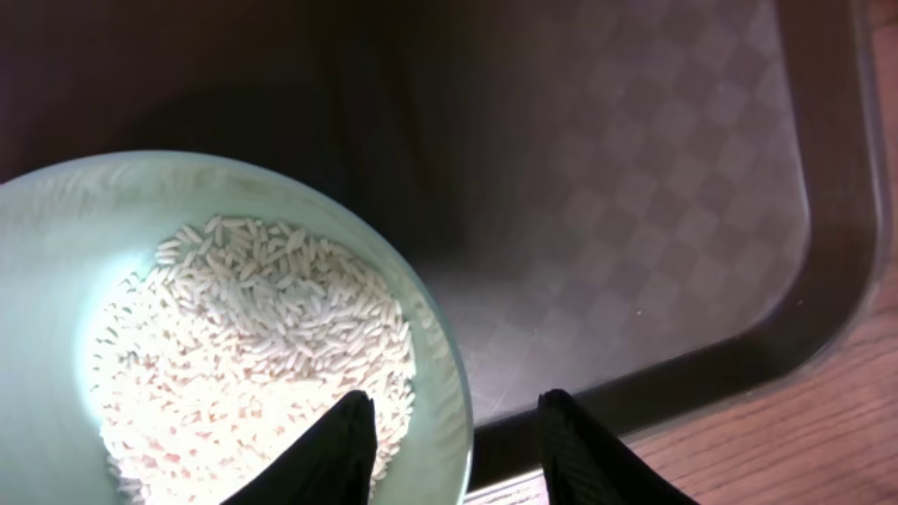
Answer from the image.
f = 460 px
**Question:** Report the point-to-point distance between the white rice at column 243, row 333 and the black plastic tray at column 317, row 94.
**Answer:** Around 7 cm.

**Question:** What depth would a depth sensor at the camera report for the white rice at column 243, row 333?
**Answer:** Around 12 cm.

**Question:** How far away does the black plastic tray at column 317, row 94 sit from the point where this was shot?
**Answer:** Around 13 cm.

